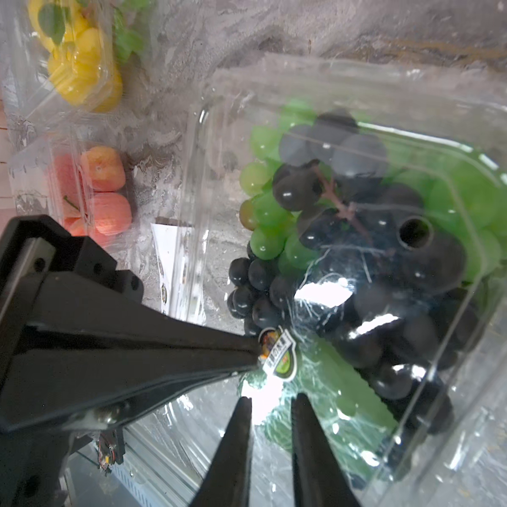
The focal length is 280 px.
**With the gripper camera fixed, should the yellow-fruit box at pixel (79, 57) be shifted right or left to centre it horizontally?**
Right.

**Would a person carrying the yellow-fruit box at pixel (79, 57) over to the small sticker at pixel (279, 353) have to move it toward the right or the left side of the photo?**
Right.

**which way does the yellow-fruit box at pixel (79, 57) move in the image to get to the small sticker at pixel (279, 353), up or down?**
Down.

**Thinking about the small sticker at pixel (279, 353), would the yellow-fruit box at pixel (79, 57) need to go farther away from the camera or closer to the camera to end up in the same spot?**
Closer.

